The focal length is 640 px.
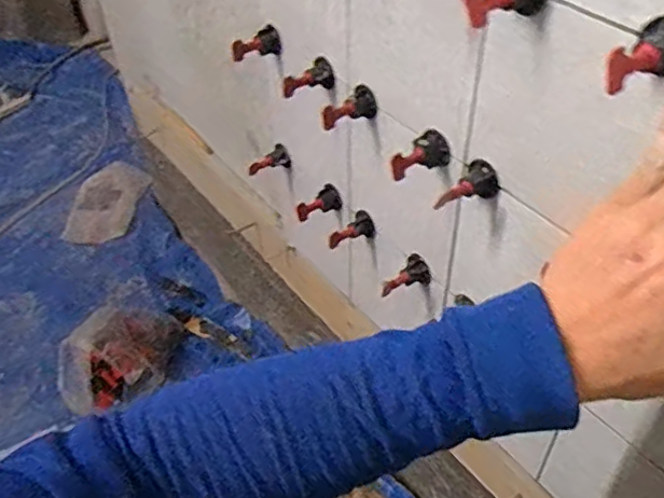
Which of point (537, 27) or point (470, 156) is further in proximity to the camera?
point (470, 156)

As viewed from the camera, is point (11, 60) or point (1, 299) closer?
point (1, 299)

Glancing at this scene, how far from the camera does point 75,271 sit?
1412mm

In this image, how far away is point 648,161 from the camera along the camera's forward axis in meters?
0.325

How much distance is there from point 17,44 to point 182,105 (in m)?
1.163

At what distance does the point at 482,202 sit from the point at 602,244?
0.654ft

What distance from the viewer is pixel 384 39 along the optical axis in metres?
0.528

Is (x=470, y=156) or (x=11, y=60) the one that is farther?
(x=11, y=60)

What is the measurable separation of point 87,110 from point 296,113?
1242mm

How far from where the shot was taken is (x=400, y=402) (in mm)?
322

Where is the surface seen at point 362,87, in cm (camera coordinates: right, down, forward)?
(2.8, -14.4, 57.5)

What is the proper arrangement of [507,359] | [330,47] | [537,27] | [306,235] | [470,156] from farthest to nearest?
[306,235], [330,47], [470,156], [537,27], [507,359]

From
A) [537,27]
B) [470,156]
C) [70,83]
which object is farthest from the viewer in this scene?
[70,83]

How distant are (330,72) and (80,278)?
991mm

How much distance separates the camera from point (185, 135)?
1086 millimetres

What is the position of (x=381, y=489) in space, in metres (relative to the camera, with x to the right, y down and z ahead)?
(0.073, 0.356, 0.947)

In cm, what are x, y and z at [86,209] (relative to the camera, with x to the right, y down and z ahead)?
(-55.0, -8.8, 145.6)

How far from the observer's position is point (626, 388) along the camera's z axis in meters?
0.313

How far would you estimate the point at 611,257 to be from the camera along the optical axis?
31.2cm

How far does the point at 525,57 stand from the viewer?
0.413 meters

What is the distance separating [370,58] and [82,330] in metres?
0.775

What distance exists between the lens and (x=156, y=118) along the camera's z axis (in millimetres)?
1172

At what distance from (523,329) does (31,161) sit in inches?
65.22
